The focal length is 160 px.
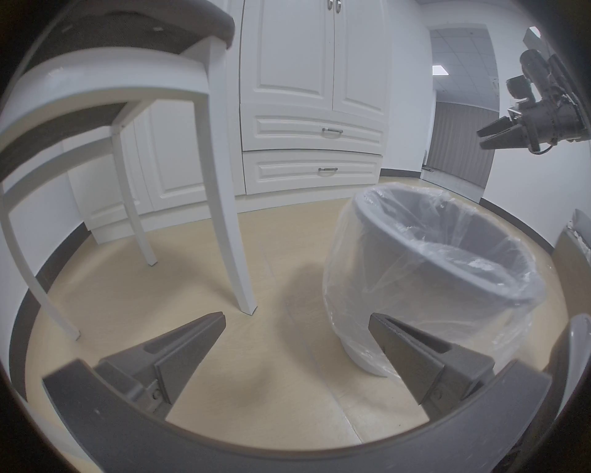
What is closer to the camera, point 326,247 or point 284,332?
point 284,332

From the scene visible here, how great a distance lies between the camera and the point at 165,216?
56.0 centimetres

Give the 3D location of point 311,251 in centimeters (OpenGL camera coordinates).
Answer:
(4.7, -4.1, -47.3)

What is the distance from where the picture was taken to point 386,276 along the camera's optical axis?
0.349ft

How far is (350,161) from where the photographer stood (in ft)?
2.495

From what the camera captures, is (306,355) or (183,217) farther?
(183,217)

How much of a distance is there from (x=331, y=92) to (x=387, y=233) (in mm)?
780

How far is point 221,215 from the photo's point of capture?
0.582ft

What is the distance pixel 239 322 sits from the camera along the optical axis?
0.906 feet

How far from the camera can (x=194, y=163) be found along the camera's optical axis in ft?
1.663

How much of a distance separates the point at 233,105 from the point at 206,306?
64.5 centimetres

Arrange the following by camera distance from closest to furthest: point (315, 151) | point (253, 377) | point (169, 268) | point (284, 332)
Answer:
point (253, 377), point (284, 332), point (169, 268), point (315, 151)

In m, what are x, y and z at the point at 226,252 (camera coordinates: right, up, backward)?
(-0.097, -0.021, -0.211)

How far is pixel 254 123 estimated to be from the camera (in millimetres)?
510

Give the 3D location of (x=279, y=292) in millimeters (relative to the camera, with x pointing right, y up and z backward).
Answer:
(-35, -123, -345)

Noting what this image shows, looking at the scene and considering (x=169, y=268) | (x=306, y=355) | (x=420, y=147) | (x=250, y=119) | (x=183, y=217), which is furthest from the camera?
(x=420, y=147)

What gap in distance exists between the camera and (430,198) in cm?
20.9

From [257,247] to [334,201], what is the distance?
53.9cm

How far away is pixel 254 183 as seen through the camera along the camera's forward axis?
2.120 feet

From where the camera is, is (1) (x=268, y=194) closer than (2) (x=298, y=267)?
No

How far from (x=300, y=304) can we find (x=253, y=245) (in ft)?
0.827

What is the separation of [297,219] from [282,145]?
1.018ft

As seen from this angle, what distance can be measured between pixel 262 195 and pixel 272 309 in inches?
20.71
